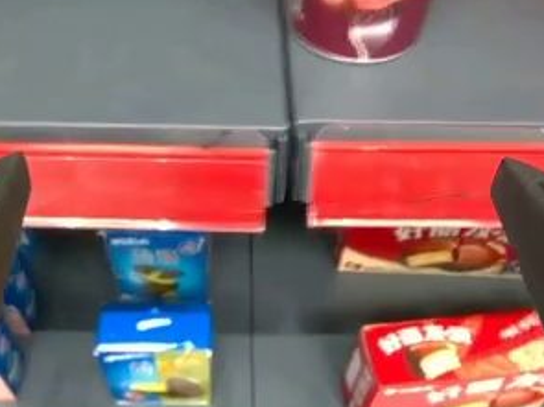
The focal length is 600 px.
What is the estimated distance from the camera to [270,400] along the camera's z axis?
1.865 feet

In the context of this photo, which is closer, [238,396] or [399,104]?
[399,104]

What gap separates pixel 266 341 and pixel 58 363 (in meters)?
0.202

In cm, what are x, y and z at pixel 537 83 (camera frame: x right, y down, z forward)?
(11.9, -5.4, 28.0)

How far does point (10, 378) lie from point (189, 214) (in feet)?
1.142

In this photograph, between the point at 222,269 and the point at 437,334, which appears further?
the point at 222,269

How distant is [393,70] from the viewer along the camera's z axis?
0.925 feet

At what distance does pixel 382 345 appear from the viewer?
501 millimetres

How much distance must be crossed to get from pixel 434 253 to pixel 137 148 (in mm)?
448

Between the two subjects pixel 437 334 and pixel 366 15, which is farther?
pixel 437 334

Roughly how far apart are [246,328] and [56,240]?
0.227 metres

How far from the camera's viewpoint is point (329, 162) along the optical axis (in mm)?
260

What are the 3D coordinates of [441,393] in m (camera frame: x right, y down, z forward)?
(0.136, 0.154, 0.503)

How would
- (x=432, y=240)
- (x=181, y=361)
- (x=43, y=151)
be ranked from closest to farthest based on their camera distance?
(x=43, y=151), (x=181, y=361), (x=432, y=240)

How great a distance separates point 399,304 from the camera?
635mm

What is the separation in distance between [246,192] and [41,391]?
386mm

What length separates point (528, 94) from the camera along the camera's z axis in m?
0.276

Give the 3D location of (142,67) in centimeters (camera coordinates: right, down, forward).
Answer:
(-6.4, -6.8, 29.3)

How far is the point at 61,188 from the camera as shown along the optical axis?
26.2 cm

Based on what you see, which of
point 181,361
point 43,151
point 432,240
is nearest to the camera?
point 43,151

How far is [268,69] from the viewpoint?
11.35 inches

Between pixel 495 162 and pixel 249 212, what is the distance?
10.6 cm

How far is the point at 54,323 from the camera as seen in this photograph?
22.82 inches
